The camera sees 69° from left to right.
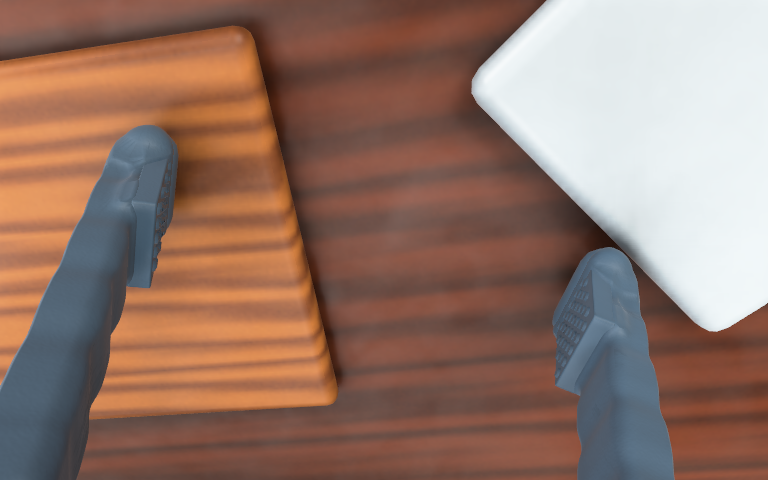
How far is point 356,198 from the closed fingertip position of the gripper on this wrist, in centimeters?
1.5

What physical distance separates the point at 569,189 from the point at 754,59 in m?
0.055

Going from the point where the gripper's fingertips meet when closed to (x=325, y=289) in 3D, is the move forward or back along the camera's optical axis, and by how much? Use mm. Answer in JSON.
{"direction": "forward", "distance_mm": 24}

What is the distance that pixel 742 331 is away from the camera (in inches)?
7.74

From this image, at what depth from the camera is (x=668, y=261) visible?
0.170 m

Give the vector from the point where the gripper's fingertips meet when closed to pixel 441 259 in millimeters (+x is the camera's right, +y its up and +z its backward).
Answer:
(21, -9, -15)

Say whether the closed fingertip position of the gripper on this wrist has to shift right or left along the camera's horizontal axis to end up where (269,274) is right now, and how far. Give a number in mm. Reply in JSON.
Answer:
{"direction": "left", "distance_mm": 37}

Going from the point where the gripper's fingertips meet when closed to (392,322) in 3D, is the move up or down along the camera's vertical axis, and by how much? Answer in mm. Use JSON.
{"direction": "down", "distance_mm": 33}

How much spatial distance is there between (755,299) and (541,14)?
112mm

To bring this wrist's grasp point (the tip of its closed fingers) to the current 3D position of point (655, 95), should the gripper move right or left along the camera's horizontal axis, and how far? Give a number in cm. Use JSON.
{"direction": "right", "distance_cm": 7.3}

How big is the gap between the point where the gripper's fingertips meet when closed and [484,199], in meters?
0.036

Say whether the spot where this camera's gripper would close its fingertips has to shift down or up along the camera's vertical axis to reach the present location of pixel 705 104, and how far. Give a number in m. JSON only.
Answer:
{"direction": "up", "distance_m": 0.033}

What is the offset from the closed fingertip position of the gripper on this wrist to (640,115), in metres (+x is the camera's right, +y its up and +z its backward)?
(0.071, 0.031, 0.026)

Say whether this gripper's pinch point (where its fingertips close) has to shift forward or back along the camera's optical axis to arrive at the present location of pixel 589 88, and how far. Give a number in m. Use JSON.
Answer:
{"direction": "back", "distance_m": 0.029}

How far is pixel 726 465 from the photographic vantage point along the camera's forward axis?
22.7 cm

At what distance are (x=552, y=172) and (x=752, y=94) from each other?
0.175ft

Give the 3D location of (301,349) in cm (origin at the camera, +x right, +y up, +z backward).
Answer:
(-3.0, -3.9, -20.2)

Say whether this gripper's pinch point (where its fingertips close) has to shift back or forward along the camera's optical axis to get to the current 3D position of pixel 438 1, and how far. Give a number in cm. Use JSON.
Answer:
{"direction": "back", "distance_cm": 2.3}

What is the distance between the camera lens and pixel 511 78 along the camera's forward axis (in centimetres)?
14.8

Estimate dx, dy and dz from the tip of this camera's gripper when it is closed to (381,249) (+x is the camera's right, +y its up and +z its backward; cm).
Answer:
(0.1, -0.6, -1.5)
